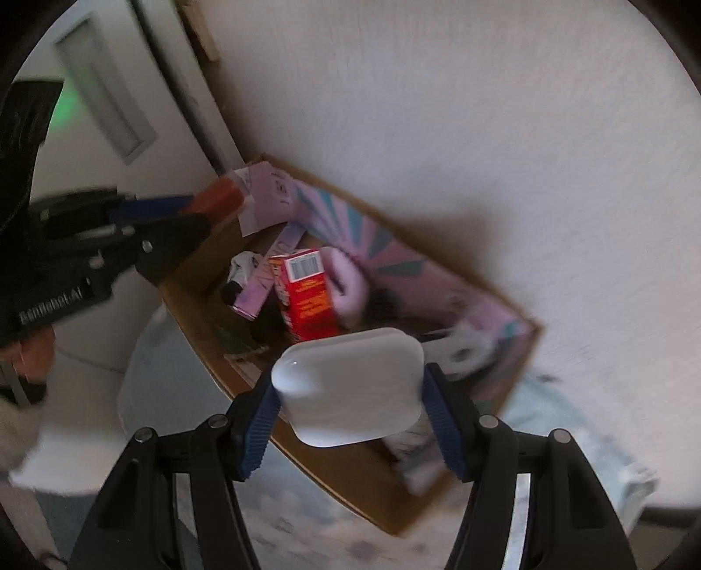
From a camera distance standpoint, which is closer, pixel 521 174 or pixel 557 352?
pixel 521 174

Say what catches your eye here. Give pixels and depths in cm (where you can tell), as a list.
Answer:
- barcode (304,267)
- smooth white rounded case (348,386): 9.7 cm

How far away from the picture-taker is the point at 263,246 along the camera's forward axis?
0.317 m

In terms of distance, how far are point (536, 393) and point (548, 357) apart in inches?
2.82

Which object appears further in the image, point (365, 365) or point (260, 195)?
point (260, 195)

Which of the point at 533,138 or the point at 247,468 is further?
the point at 533,138

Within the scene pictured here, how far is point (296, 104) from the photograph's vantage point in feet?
0.603

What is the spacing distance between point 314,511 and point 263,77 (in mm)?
430

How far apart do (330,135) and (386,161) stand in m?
0.056

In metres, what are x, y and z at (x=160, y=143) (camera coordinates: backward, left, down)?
(-0.208, 0.210, -0.170)

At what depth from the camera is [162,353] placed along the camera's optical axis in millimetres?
306

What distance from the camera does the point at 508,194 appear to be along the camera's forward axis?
0.405 feet

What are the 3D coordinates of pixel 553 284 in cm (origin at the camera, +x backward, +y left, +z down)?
(-13.9, -13.3, -0.7)

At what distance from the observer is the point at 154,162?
21.6 cm

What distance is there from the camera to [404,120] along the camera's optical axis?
0.445 feet

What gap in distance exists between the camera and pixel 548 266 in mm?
133

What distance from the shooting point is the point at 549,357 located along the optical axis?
0.186 m

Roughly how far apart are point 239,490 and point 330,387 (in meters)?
0.258
